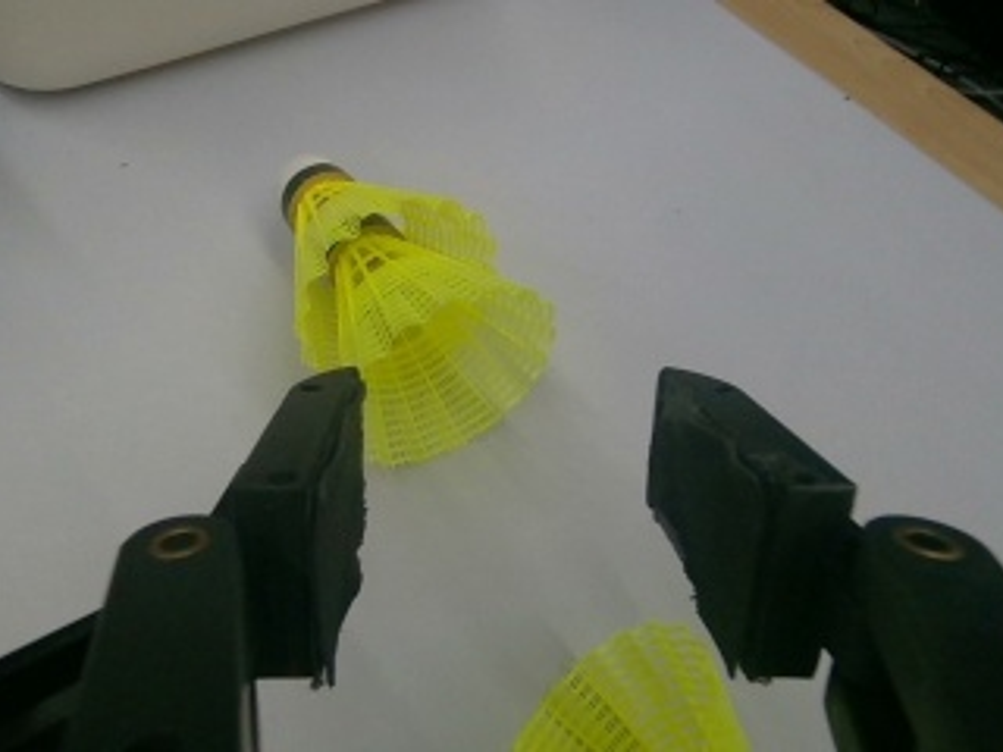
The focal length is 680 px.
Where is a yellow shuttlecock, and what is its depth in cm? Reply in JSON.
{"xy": [412, 314], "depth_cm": 16.9}
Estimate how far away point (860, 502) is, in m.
0.21
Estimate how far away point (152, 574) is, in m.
0.06
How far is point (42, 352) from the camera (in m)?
0.20
